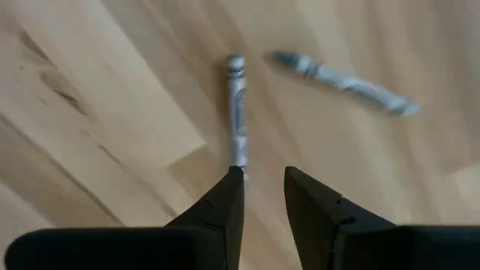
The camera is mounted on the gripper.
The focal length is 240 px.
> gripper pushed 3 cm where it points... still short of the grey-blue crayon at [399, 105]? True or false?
true
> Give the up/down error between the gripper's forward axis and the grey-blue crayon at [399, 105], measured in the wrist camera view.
1.9 cm up
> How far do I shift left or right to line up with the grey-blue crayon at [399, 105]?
8.7 cm to the right
